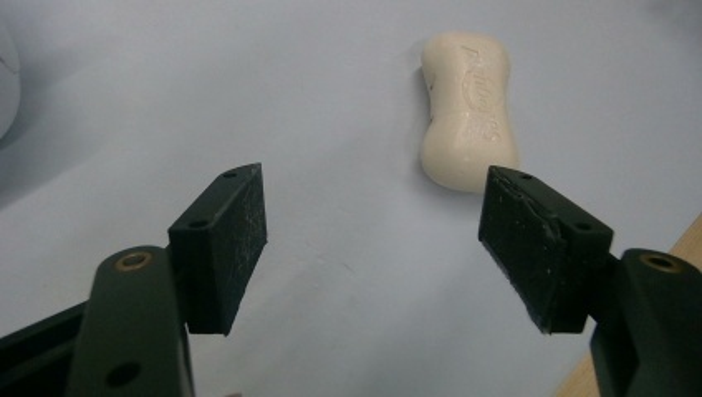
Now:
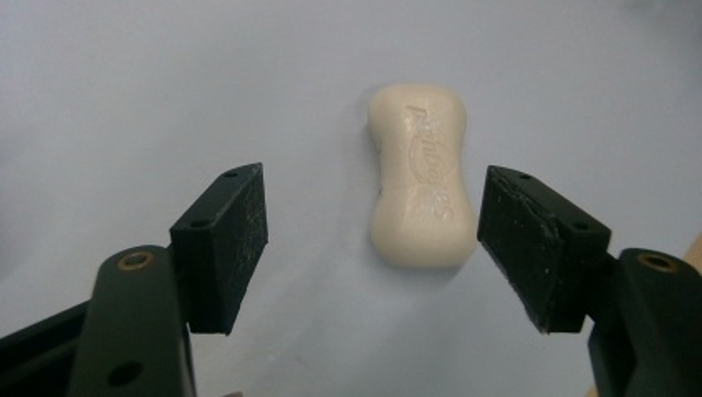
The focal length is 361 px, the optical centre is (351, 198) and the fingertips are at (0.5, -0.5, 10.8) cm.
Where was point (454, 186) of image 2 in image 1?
[501, 116]
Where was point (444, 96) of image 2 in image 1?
[493, 43]
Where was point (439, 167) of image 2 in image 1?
[489, 99]
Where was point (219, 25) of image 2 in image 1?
out of view
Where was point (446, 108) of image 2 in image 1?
[495, 52]
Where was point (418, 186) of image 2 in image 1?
[470, 111]
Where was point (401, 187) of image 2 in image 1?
[454, 112]
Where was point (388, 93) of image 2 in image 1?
[443, 37]
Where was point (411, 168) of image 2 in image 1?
[464, 96]
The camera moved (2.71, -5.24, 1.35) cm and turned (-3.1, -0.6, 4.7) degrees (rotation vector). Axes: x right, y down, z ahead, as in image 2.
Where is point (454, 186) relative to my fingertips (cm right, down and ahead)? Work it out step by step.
Same point in image 1: (501, 116)
Lens distortion: small
Corrected for the turn = (501, 116) rotated by (3.1, 0.6, -4.7) degrees = (500, 82)
Parallax in y = 82 − 186 = -104 px
Pixels from centre = 82 − 198 = -116 px
Depth = (focal length × move down − pixels from centre × move ahead) / parallax = (361 × (-5.24) − (-116) × 1.35) / (-104) = (-1891.64 − (-156.6)) / (-104) = -1735.04 / (-104) = 16.7 cm
Right of the camera = (x − centre x) × depth / focal length = (454 − 351) × 16.7 / 361 = 4.8 cm
Down from the camera = (y − centre y) × depth / focal length = (186 − 198) × 16.7 / 361 = -0.6 cm
From the fingertips = (right, down, depth) − fingertips = (4.8, -0.6, 16.7) − (0.5, -0.5, 10.8) = (4.3, -0.1, 5.9) cm
If I closed now, would that point be between the fingertips? no
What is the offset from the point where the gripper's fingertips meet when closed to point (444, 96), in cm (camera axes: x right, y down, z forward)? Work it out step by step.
Same point in image 1: (493, 43)
Lens distortion: small
Corrected for the turn = (493, 43) rotated by (3.1, 0.6, -4.7) degrees = (487, 7)
Parallax in y = 7 − 96 = -89 px
Pixels from centre = 7 − 198 = -191 px
Depth = (focal length × move down − pixels from centre × move ahead) / parallax = (361 × (-5.24) − (-191) × 1.35) / (-89) = (-1891.64 − (-257.85)) / (-89) = -1633.79 / (-89) = 18.4 cm
Right of the camera = (x − centre x) × depth / focal length = (444 − 351) × 18.4 / 361 = 4.7 cm
Down from the camera = (y − centre y) × depth / focal length = (96 − 198) × 18.4 / 361 = -5.2 cm
From the fingertips = (right, down, depth) − fingertips = (4.7, -5.2, 18.4) − (0.5, -0.5, 10.8) = (4.2, -4.7, 7.6) cm
If I closed now, would that point be between the fingertips? no
